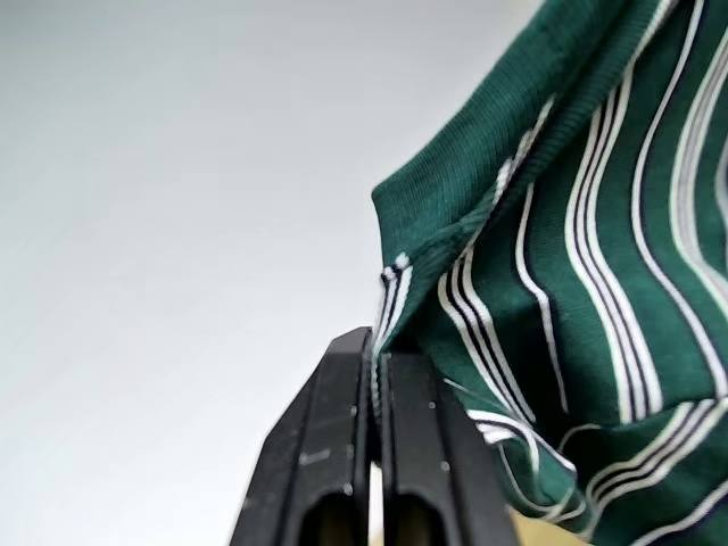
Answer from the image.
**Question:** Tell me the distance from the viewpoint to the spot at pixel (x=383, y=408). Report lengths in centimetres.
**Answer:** 6.4 centimetres

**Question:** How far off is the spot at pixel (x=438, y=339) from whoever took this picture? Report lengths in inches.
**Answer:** 3.7 inches

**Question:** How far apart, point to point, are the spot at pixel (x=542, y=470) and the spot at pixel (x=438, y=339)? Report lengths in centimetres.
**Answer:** 3.9 centimetres

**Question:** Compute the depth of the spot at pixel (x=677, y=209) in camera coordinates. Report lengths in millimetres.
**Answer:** 137 millimetres

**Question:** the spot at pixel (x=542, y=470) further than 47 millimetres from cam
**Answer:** Yes

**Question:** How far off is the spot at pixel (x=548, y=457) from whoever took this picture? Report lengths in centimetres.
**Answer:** 8.5 centimetres

